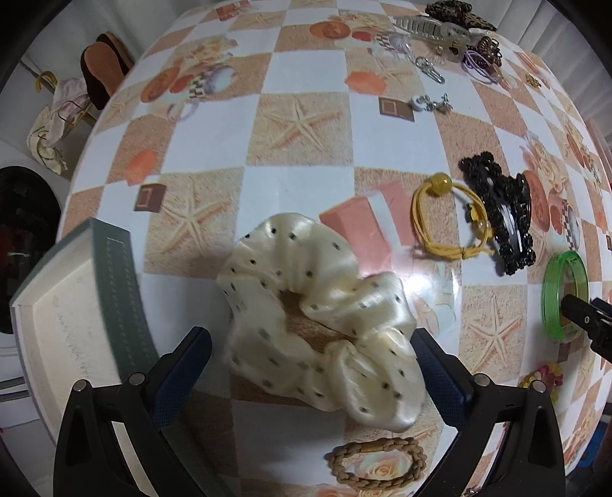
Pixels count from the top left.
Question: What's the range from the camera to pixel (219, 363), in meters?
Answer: around 0.113 m

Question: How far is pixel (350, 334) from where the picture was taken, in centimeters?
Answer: around 9.0 cm

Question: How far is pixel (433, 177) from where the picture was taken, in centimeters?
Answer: around 11.5 cm

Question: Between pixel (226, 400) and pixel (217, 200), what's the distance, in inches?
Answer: around 4.5 in

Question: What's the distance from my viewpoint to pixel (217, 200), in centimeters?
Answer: around 12.6 cm

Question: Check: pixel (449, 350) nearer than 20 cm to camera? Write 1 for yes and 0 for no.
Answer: 1

